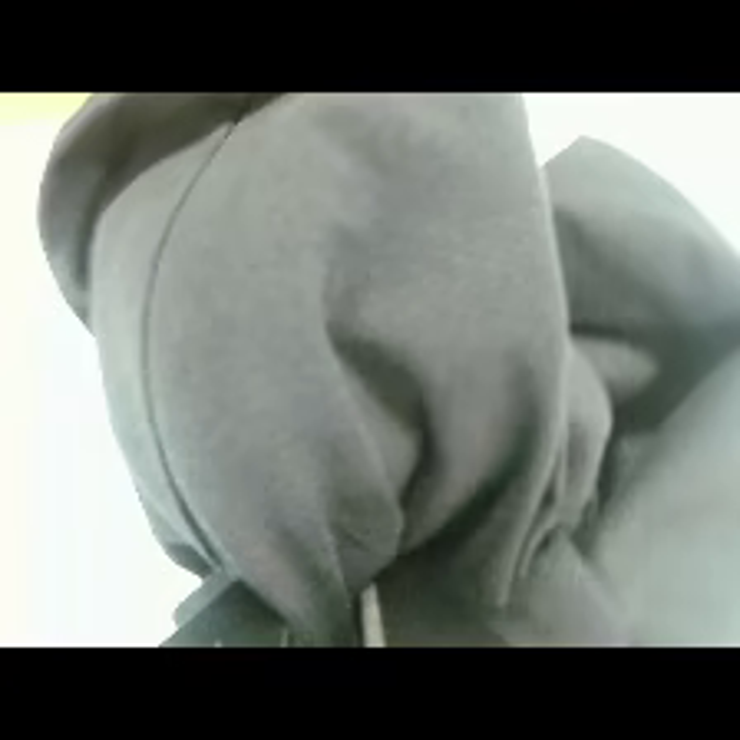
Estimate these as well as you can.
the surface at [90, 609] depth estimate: 45.7 cm
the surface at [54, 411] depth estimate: 48.0 cm
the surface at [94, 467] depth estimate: 47.0 cm
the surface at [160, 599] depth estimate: 44.9 cm
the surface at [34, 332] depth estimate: 49.0 cm
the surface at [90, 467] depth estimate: 47.0 cm
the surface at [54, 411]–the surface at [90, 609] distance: 12.6 cm
